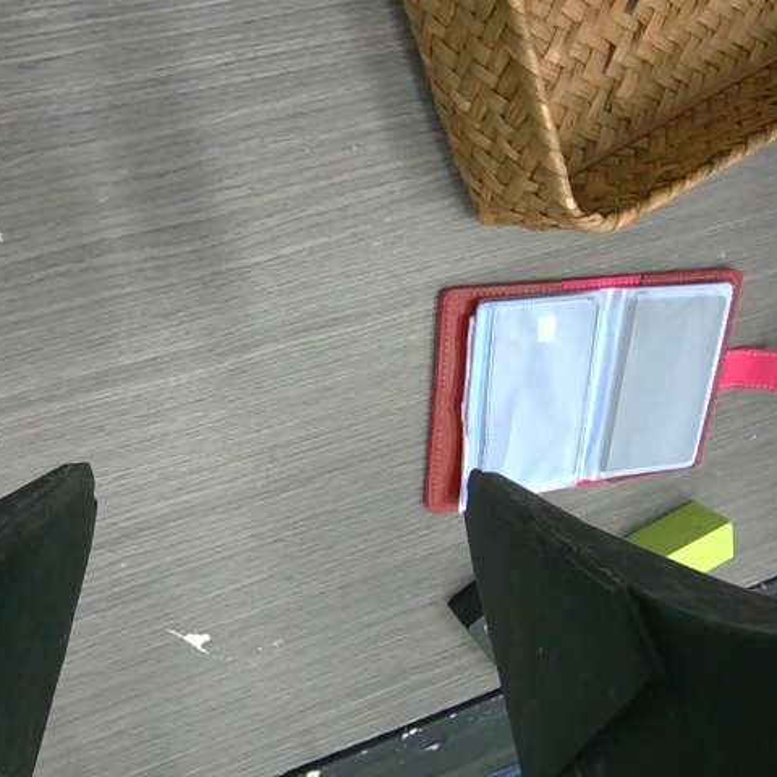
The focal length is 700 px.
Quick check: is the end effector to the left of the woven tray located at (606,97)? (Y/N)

Y

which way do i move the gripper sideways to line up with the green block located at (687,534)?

right

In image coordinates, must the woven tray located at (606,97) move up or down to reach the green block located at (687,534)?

down

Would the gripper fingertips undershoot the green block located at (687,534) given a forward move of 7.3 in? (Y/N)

N

